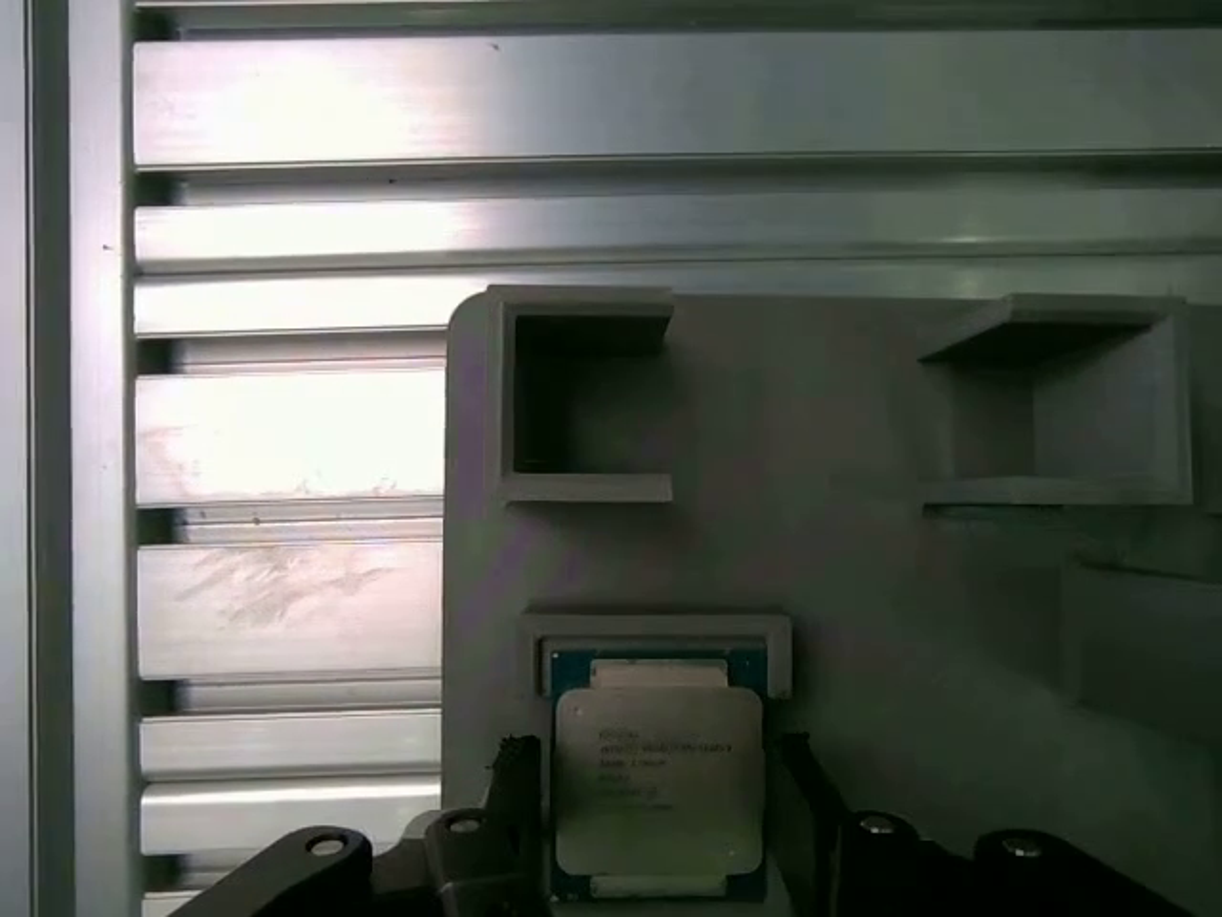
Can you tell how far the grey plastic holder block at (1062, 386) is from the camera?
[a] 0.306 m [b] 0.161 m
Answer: [b] 0.161 m
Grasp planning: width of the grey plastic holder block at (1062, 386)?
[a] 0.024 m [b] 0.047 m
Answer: [b] 0.047 m
